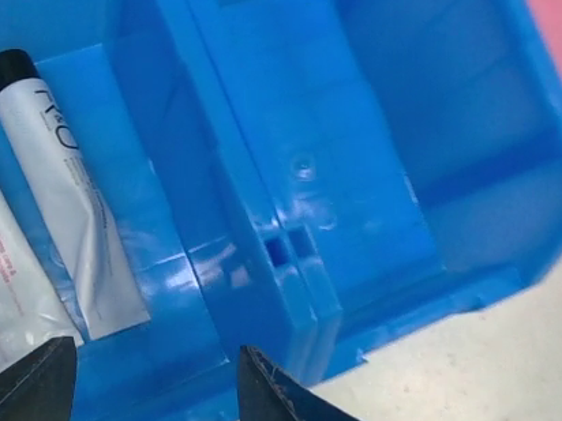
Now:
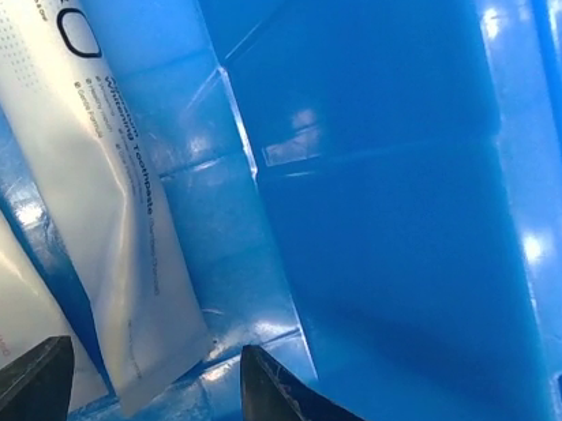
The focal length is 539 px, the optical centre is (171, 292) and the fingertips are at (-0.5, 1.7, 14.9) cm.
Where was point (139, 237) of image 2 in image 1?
[99, 240]
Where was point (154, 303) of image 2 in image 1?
[110, 279]
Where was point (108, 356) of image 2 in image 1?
[81, 306]
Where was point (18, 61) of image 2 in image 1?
[34, 151]
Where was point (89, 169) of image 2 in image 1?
[71, 203]
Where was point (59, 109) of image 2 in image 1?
[55, 172]
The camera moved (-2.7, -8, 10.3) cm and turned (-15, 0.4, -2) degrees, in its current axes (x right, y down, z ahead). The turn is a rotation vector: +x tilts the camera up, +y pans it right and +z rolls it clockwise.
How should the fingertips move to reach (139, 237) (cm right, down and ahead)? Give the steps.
Match in image 1: (99, 240)
Lens distortion: small
Without the rotation = (99, 240) rotated by (15, -0.4, 2) degrees = (95, 87)
Disparity in y = 87 - 237 = -150 px
Pixels from centre = 87 - 292 = -205 px
Depth = (focal length · move down - pixels from centre · move ahead) / disparity = (539 · (-8) - (-205) · 10.3) / (-150) = (-4312 - (-2111.5)) / (-150) = -2200.5 / (-150) = 14.7 cm
Right of the camera = (x - centre x) · depth / focal length = (139 - 171) · 14.7 / 539 = -0.9 cm
Down from the camera = (y - centre y) · depth / focal length = (237 - 292) · 14.7 / 539 = -1.5 cm
From the fingertips = (right, down, depth) - fingertips = (-0.9, -1.5, 14.7) - (-0.5, 1.7, 14.9) = (-0.4, -3.2, -0.2) cm
Would the fingertips close on that exact spot? no
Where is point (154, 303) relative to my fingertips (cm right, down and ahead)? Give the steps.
Match in image 1: (110, 279)
Lens distortion: small
Without the rotation = (110, 279) rotated by (15, -0.4, 2) degrees = (107, 131)
Disparity in y = 131 - 303 = -172 px
Pixels from centre = 131 - 292 = -161 px
Depth = (focal length · move down - pixels from centre · move ahead) / disparity = (539 · (-8) - (-161) · 10.3) / (-172) = (-4312 - (-1658.3)) / (-172) = -2653.7 / (-172) = 15.4 cm
Right of the camera = (x - centre x) · depth / focal length = (154 - 171) · 15.4 / 539 = -0.5 cm
Down from the camera = (y - centre y) · depth / focal length = (303 - 292) · 15.4 / 539 = 0.3 cm
From the fingertips = (right, down, depth) - fingertips = (-0.5, 0.3, 15.4) - (-0.5, 1.7, 14.9) = (0.0, -1.4, 0.5) cm
Would the fingertips close on that exact spot? maybe
